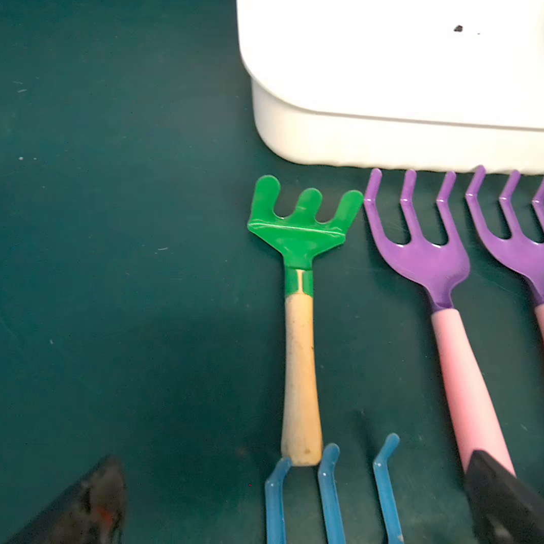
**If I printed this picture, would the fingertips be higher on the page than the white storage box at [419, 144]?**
No.

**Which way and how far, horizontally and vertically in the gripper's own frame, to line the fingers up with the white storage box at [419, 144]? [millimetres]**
Right 86 millimetres, up 43 millimetres.

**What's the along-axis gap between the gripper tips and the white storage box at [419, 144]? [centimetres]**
18.0 centimetres.

